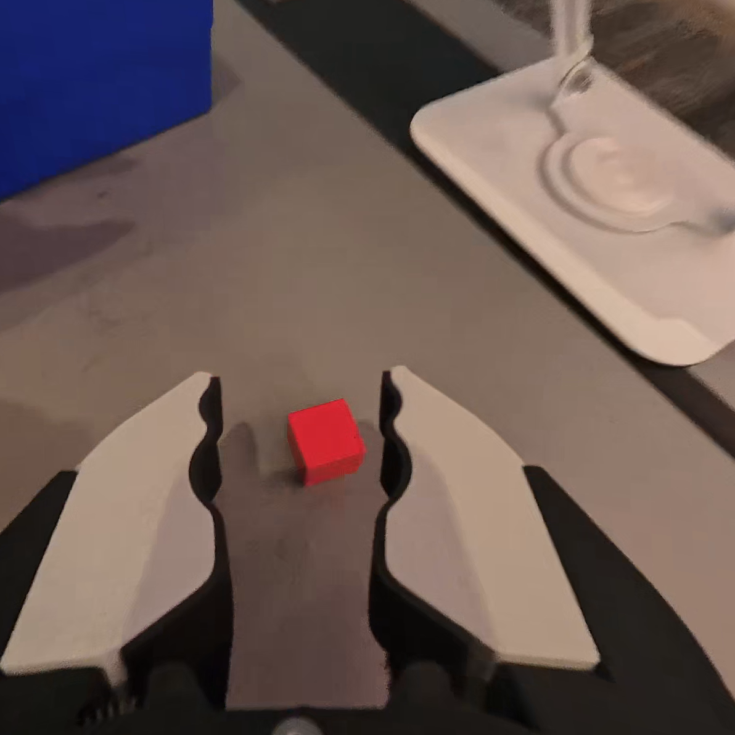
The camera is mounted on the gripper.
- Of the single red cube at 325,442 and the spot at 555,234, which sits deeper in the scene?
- the spot at 555,234
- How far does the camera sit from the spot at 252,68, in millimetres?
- 353 millimetres
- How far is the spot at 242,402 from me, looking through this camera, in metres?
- 0.224 metres
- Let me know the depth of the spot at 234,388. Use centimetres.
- 22.7 centimetres
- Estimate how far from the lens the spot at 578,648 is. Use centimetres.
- 6.5 centimetres
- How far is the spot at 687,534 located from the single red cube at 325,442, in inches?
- 6.4 inches
